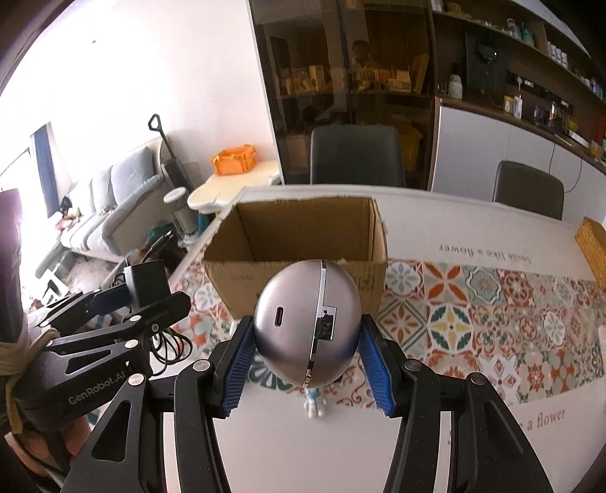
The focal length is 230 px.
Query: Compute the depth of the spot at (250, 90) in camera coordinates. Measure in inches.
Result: About 50.0 in
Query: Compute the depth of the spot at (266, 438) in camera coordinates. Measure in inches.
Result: About 9.9 in
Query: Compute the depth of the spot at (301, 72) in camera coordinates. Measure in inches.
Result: About 36.8 in
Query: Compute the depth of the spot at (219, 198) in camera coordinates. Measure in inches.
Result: About 51.7 in
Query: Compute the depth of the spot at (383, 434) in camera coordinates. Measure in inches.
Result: About 9.3 in
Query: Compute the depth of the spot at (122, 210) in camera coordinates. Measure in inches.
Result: About 53.2 in
